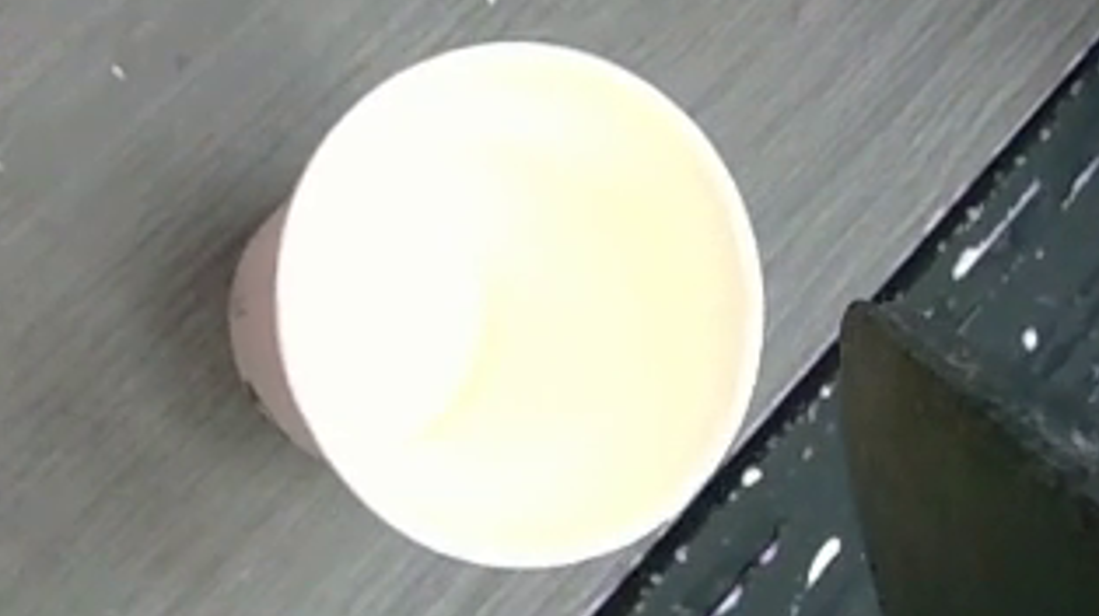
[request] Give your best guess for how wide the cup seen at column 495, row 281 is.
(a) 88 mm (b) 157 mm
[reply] a
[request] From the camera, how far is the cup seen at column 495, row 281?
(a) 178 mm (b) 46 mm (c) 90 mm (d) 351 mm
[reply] d
